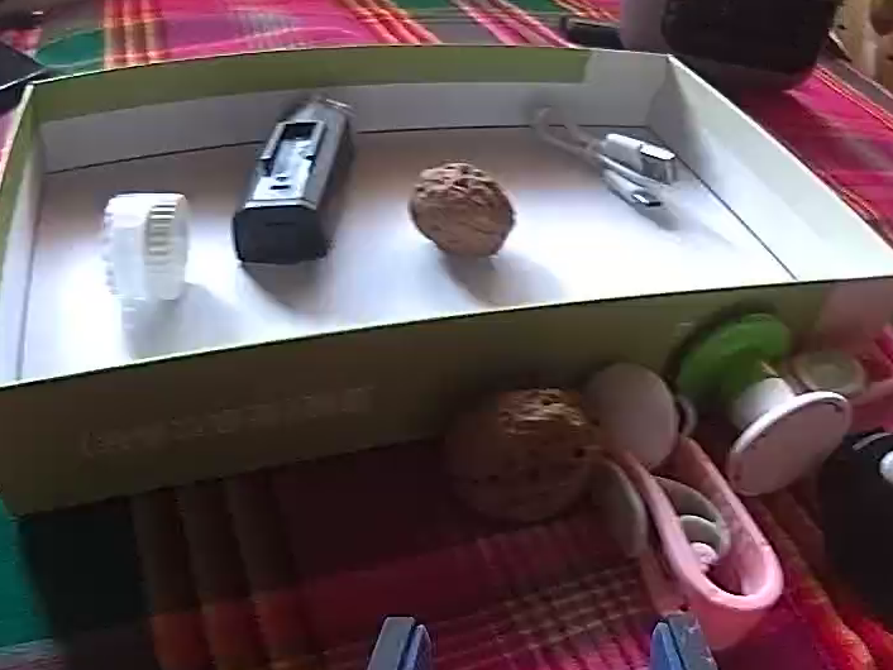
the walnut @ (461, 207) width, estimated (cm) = 3.1
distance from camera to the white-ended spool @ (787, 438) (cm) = 17.0
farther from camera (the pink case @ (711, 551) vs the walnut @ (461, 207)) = walnut
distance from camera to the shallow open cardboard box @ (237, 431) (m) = 0.146
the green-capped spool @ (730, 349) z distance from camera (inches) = 7.1
